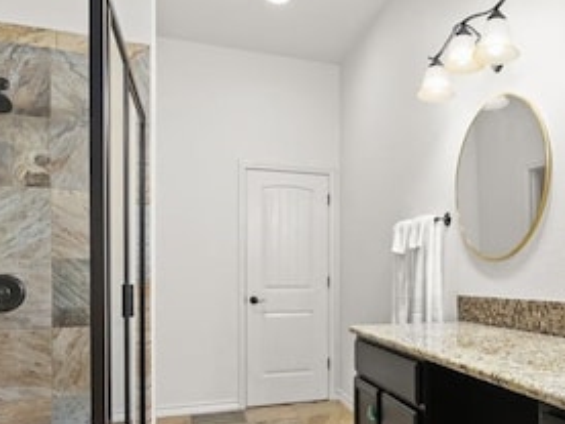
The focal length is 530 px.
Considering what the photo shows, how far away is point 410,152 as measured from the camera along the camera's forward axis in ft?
10.4

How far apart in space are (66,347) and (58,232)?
1.58 ft

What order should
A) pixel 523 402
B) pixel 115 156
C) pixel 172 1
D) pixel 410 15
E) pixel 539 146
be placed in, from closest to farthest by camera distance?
pixel 523 402 → pixel 539 146 → pixel 115 156 → pixel 410 15 → pixel 172 1

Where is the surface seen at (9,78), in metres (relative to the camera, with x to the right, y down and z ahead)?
(-1.15, -0.56, 2.83)

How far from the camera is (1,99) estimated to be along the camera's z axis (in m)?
2.81

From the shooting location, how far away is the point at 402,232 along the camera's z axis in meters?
2.98

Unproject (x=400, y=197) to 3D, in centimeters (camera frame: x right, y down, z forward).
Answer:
(76, -9, 331)

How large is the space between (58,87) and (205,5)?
170cm

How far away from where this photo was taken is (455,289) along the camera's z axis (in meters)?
2.52

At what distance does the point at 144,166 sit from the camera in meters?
3.14

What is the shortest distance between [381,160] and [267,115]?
1353mm

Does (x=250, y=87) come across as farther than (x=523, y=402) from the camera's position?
Yes

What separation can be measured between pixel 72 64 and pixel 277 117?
7.54ft

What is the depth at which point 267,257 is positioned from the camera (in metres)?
4.58

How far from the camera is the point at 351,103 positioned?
4.46m

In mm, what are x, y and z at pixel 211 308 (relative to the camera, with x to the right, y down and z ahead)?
(-521, 796, 4460)

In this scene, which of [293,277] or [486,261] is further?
[293,277]

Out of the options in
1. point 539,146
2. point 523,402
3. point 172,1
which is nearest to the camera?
point 523,402

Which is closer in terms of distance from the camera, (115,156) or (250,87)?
(115,156)

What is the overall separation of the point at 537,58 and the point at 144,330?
7.59 ft

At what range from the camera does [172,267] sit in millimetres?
4442

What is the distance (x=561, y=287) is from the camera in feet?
5.66

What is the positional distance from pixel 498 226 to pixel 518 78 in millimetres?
613
